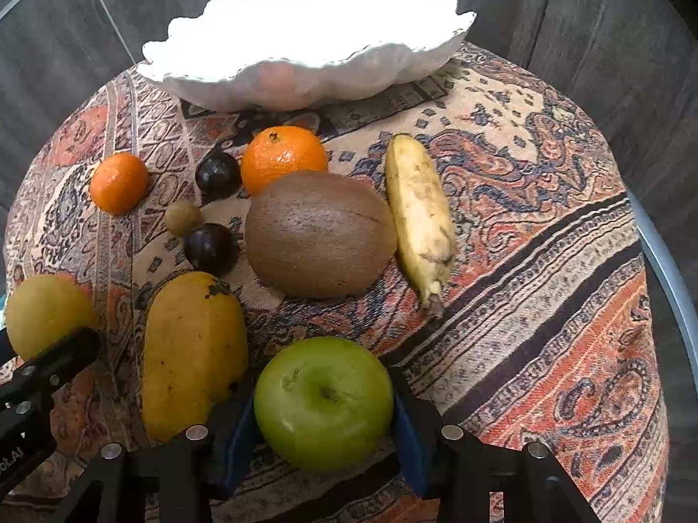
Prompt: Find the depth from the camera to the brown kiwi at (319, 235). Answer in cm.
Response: Approx. 10.8 centimetres

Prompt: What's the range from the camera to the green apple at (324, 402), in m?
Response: Approx. 0.085 metres

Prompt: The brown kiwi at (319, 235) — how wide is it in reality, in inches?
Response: Approx. 2.4 inches

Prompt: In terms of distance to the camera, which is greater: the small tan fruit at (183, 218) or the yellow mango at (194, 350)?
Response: The small tan fruit

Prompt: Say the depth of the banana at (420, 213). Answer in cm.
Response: Approx. 12.7 centimetres

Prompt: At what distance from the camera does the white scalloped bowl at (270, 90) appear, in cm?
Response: Approx. 14.0 centimetres

